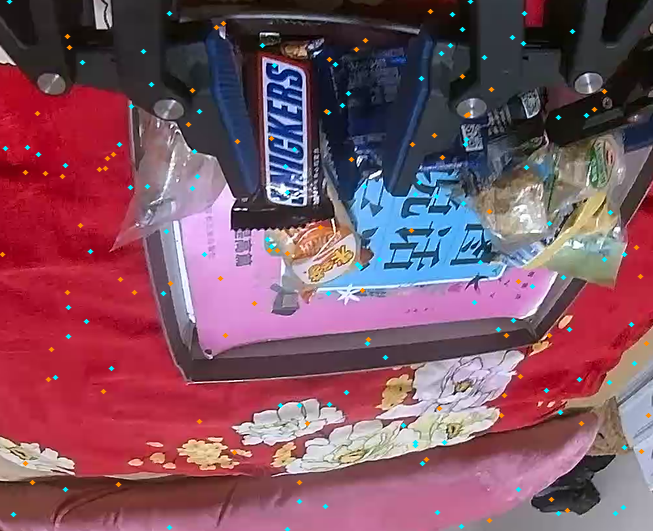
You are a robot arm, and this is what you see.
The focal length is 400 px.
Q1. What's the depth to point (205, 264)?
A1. 223 millimeters.

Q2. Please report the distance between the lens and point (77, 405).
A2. 282 millimeters.

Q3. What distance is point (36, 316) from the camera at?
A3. 208 millimeters.

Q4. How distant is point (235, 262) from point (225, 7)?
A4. 142 millimeters.

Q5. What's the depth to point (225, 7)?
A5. 122 millimeters.

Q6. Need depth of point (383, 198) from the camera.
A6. 217 millimeters.

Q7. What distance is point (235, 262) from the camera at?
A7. 228 millimeters.

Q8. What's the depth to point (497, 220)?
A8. 208 millimeters.

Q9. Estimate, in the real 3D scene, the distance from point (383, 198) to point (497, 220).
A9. 65 millimeters.

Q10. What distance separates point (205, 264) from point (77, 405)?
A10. 196 millimeters.

